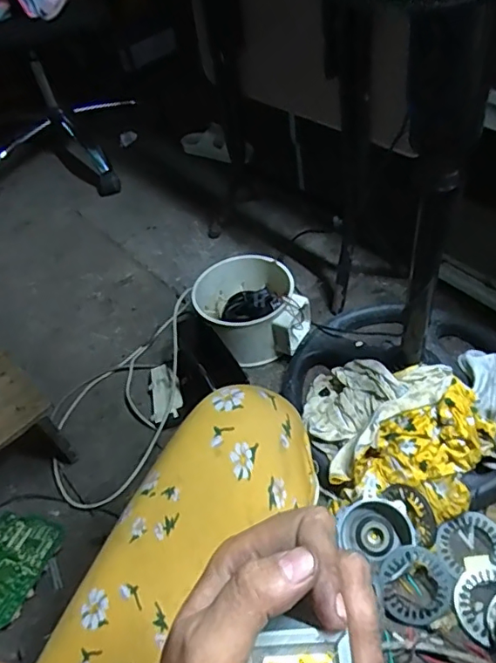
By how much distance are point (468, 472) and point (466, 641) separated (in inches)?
8.81

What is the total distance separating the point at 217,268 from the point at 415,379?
45.4 cm

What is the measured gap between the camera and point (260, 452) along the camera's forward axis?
0.445 metres

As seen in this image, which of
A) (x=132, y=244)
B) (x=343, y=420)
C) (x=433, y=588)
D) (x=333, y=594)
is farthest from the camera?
(x=132, y=244)

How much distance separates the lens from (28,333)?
1.150 m

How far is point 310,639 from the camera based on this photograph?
0.666 ft

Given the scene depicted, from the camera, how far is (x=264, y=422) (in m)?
0.460

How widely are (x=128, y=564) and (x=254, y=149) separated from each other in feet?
3.535

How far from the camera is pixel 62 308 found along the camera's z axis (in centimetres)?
119.6

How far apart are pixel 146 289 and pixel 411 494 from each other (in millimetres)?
727

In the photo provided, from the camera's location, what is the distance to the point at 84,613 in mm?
412

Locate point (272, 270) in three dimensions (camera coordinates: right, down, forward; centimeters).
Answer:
(5.1, -12.6, 108.3)

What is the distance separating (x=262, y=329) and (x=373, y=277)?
334 mm

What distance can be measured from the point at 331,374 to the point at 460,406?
9.36 inches

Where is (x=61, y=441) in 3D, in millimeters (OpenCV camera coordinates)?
(-299, 176, 853)

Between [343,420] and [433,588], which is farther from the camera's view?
[343,420]

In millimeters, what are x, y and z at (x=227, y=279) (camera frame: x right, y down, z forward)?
(-43, -108, 1086)

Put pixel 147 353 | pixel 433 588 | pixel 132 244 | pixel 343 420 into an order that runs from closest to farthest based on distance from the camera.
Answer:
pixel 433 588
pixel 343 420
pixel 147 353
pixel 132 244

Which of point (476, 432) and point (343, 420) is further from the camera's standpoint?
point (343, 420)

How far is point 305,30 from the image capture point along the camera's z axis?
87.9 centimetres

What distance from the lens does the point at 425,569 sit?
73.4 centimetres

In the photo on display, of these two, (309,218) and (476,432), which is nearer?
(476,432)

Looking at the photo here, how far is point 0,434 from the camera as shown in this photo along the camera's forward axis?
0.781 metres
